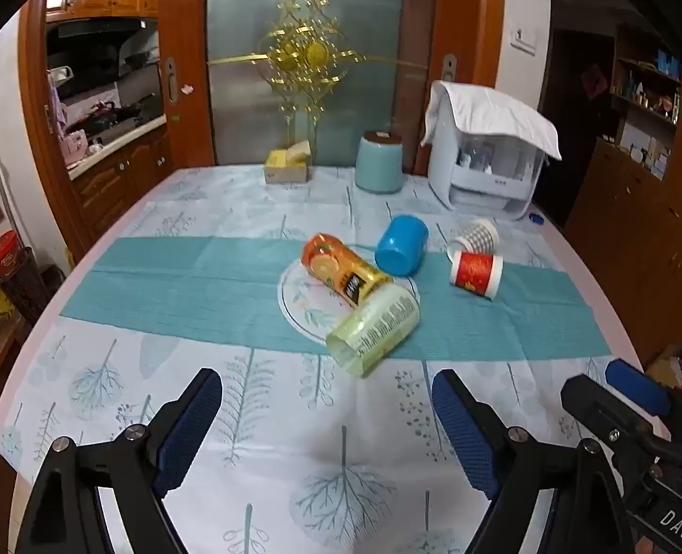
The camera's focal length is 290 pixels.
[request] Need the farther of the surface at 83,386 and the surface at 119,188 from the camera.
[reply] the surface at 119,188
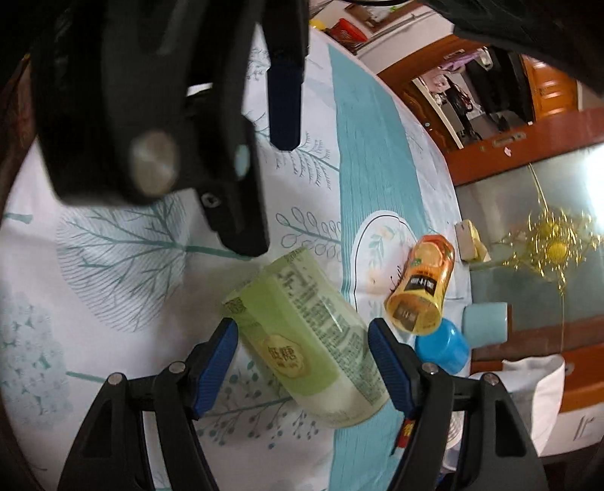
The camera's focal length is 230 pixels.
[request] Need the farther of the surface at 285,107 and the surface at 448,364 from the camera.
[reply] the surface at 448,364
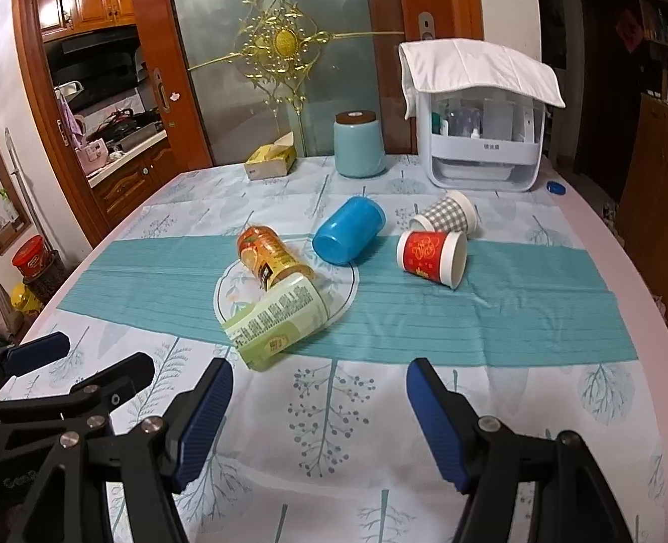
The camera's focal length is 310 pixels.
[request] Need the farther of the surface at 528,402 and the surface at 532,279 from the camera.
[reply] the surface at 532,279
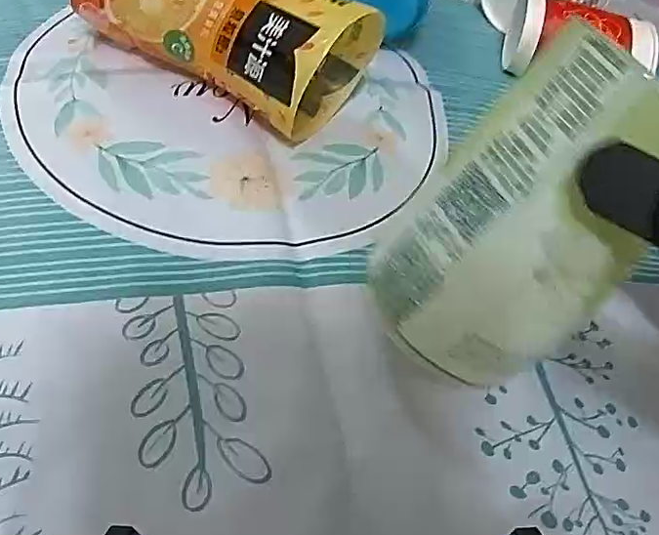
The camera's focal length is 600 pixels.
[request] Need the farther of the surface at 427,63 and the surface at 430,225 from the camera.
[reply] the surface at 427,63
